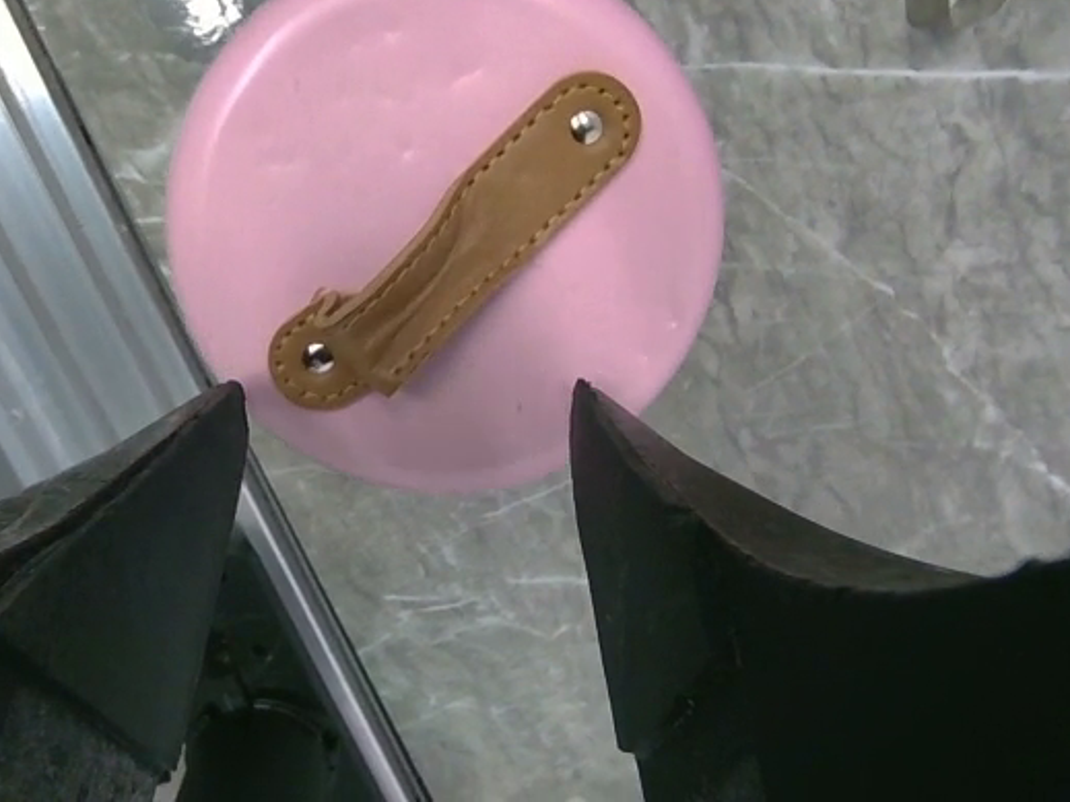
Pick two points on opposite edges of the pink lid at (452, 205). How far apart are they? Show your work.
Real size ≈ 10.1 cm
Endpoints: (217, 372), (668, 53)
Size in pixels = √((668 - 217)² + (372 - 53)²) = 552 px
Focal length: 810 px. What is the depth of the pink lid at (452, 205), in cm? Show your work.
Distance from the camera = focal length × real size / size in pixels = 810 × 10.1 / 552 = 14.8 cm
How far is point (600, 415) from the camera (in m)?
0.126
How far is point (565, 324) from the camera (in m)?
0.152
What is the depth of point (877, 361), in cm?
32.8
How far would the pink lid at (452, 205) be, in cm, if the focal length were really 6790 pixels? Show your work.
Distance from the camera = focal length × real size / size in pixels = 6790 × 10.1 / 552 = 124.2 cm
